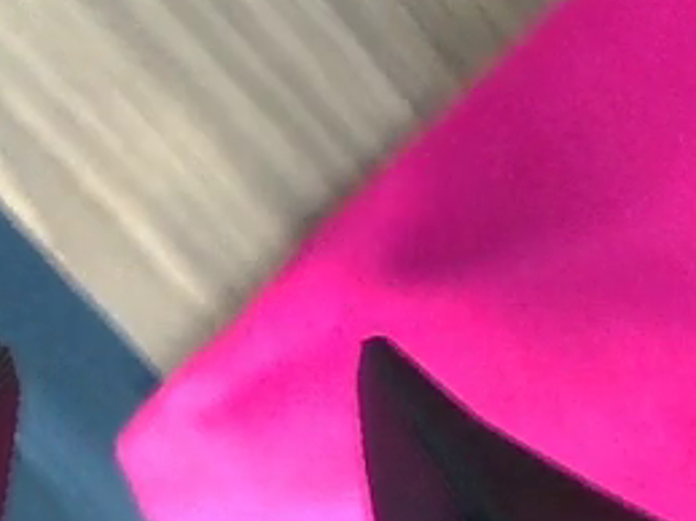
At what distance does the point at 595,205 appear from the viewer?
14.6 cm

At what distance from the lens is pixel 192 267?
0.190 m

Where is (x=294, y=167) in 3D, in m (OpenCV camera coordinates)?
(-0.009, -0.014, 0.165)

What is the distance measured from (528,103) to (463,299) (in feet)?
0.123

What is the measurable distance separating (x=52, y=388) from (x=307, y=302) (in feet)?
0.289

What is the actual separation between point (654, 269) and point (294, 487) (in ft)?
0.285

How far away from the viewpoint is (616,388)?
16.6 cm

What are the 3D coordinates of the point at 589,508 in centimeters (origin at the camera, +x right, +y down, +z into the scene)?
(1.9, 2.0, 9.0)

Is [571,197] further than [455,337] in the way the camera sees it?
No

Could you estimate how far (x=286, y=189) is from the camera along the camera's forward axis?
0.168 metres

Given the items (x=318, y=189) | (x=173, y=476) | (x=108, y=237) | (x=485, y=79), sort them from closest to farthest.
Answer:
(x=485, y=79) < (x=318, y=189) < (x=108, y=237) < (x=173, y=476)

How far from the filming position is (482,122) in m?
0.144

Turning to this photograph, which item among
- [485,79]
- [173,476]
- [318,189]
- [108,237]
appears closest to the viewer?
[485,79]

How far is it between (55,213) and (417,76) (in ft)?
0.280

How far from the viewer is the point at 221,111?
163 mm

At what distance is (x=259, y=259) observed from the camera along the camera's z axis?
0.597ft

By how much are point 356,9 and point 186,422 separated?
3.86 inches

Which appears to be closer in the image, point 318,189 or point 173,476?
point 318,189

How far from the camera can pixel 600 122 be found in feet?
0.450

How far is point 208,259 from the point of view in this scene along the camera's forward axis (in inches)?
7.36

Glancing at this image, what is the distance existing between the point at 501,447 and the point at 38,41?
0.107 metres

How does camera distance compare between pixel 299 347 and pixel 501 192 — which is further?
pixel 299 347

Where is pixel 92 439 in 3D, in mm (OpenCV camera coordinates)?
(-60, 42, 244)
